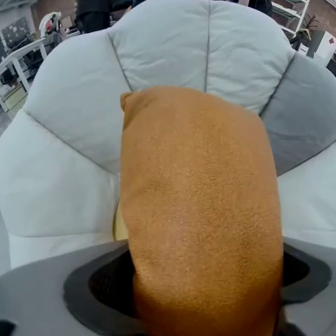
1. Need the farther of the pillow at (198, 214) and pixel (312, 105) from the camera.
pixel (312, 105)
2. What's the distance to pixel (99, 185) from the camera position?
approximately 26.1 cm
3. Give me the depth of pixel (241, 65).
approximately 20.8 cm
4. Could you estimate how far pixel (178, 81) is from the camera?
approximately 25.7 cm
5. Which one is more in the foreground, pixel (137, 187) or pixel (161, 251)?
pixel (161, 251)
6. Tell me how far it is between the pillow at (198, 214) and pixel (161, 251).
approximately 3.1 cm
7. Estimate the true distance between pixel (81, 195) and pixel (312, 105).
approximately 50.5 cm
